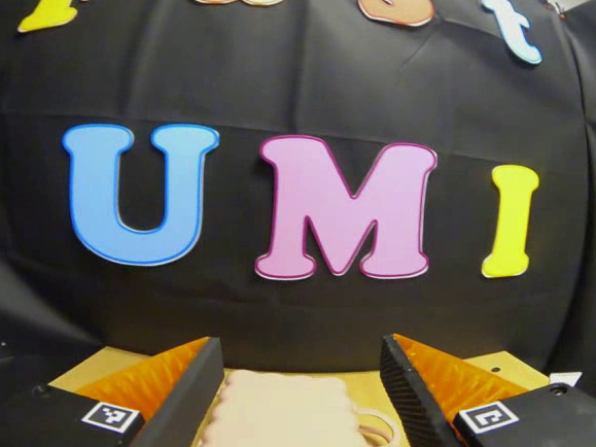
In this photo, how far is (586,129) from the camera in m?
0.73

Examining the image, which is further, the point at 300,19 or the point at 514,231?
the point at 514,231

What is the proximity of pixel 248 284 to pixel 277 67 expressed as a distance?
50.2 centimetres

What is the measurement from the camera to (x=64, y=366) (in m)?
0.69

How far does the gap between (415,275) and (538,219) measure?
0.40 m

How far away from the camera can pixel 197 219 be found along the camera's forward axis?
623mm

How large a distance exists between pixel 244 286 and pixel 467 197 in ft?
1.74

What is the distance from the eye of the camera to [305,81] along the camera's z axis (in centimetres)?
61.6

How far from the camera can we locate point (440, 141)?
0.66 m

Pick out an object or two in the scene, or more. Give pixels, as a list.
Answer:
- small pink suitcase (282, 438)

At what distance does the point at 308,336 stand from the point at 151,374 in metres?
0.65

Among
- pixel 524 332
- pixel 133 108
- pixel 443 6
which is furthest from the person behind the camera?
pixel 524 332

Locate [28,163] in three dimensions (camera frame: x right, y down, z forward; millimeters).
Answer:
(-617, -132, 562)

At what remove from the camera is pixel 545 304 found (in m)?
0.77

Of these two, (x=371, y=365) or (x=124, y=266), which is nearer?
(x=124, y=266)

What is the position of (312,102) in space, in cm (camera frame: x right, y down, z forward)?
(2.7, -27.0, 62.2)

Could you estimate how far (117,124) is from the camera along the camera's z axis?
0.57 metres

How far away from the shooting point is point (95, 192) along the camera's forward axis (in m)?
0.59
